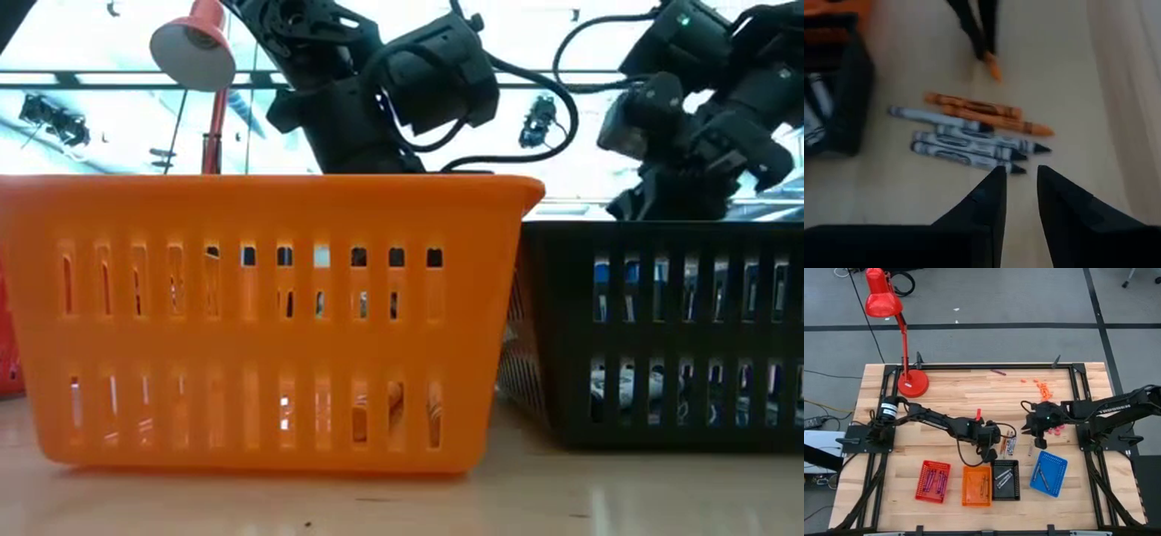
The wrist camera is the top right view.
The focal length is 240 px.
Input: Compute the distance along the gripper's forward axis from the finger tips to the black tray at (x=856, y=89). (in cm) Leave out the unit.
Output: 8.8
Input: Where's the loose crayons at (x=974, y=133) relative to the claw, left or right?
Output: left
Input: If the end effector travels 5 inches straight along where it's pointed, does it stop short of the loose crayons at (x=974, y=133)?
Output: No
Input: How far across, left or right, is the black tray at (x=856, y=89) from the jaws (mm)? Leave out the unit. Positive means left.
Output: +120
